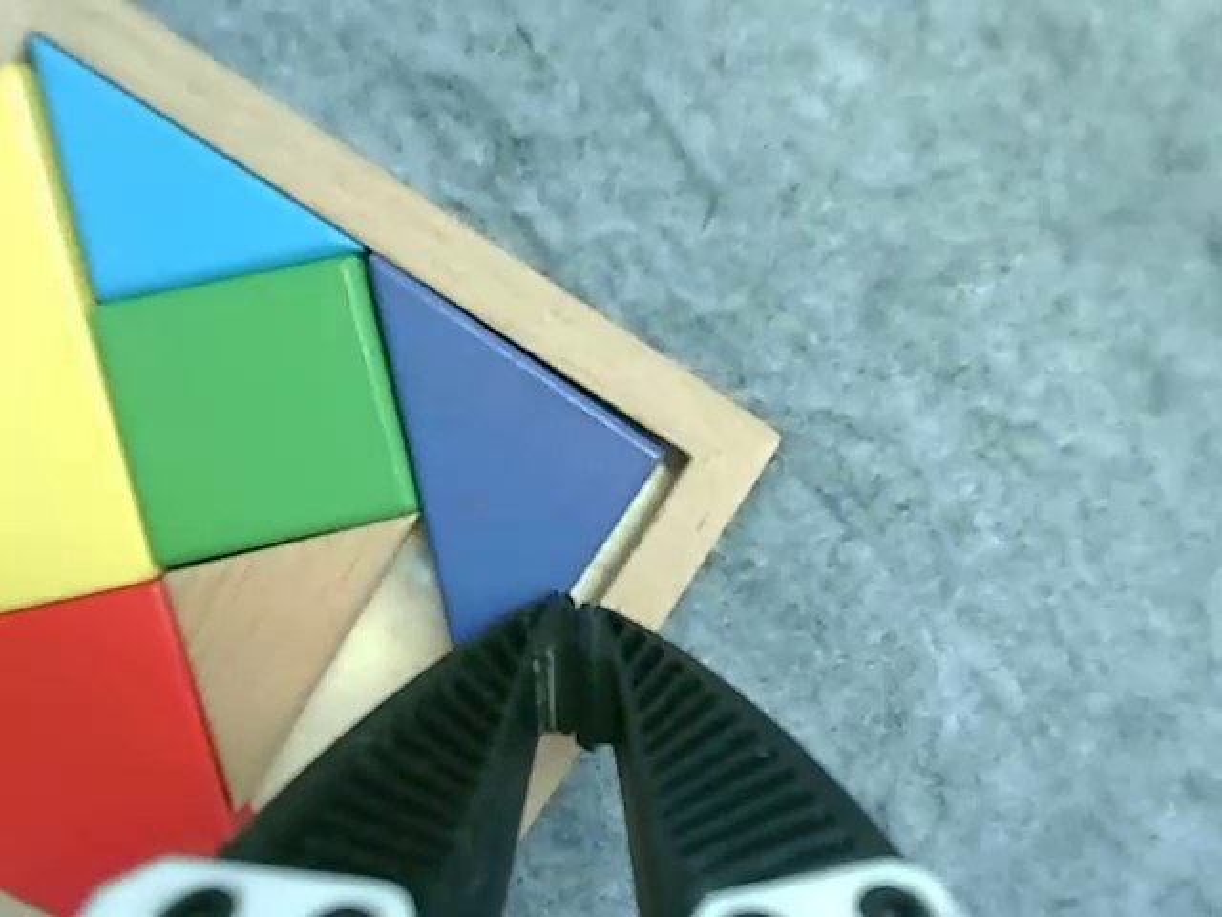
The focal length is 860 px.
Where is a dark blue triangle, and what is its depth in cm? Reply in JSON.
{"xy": [505, 461], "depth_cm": 11.9}
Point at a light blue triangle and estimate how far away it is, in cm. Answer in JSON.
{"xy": [161, 190], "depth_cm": 11.4}
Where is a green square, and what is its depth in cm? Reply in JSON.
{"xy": [247, 411], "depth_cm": 11.7}
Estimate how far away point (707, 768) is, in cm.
9.2
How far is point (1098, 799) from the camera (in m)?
0.136
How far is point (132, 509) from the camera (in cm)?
11.8
